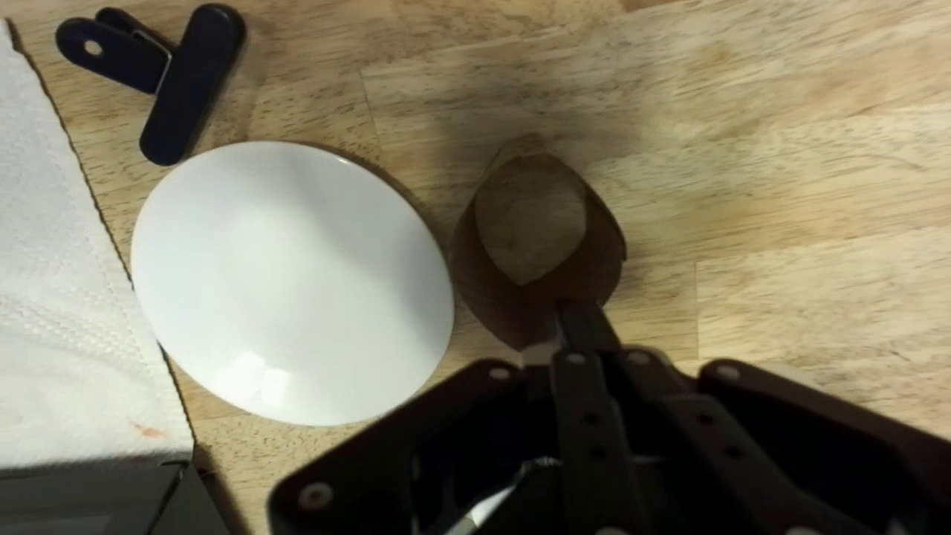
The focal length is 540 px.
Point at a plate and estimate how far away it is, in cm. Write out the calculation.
Location: (289, 282)
Endpoints: (147, 200), (437, 366)
Apparent span = sqrt((437 - 147)**2 + (366 - 200)**2) = 334 px
Physical span ~ 17.1 cm
Depth = focal length * physical span / apparent span = 540 * 17.1 / 334 = 27.6 cm
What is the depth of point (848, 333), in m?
0.305
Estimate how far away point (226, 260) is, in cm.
29.2
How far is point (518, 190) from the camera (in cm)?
27.8
